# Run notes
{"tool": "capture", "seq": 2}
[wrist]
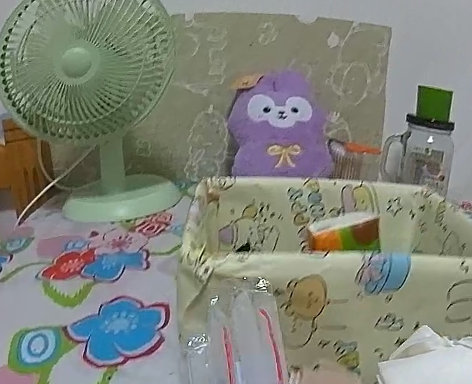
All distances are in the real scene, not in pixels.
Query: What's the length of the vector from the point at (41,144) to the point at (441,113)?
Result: Approximately 616 mm
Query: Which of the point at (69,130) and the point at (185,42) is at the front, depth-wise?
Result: The point at (69,130)
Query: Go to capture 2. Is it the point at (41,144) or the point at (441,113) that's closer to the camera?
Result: The point at (441,113)
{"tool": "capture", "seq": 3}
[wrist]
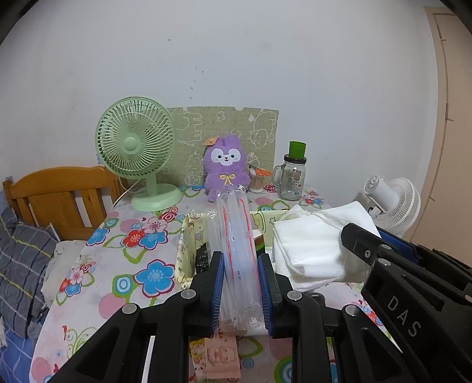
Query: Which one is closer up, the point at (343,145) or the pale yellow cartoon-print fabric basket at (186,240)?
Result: The pale yellow cartoon-print fabric basket at (186,240)
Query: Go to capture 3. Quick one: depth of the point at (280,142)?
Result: Approximately 694 mm
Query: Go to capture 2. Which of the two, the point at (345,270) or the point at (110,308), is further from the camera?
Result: The point at (110,308)
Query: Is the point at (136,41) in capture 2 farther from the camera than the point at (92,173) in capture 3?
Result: No
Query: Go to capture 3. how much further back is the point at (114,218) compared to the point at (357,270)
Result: Approximately 366 mm
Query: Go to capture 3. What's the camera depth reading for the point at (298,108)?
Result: Approximately 644 mm
